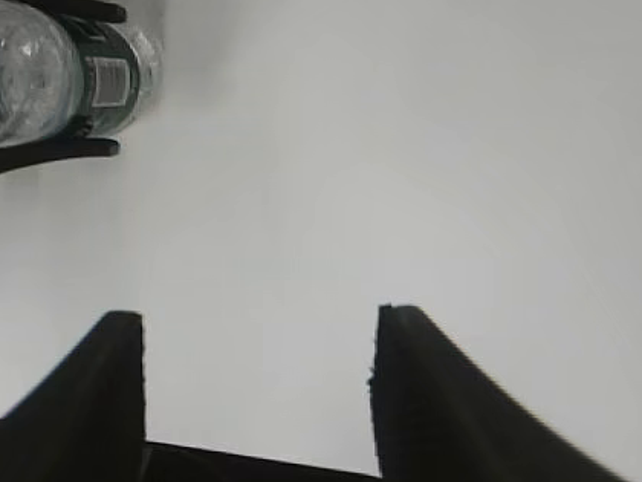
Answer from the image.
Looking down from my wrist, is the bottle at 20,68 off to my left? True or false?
True.

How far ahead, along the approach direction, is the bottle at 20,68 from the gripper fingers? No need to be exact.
7 inches.

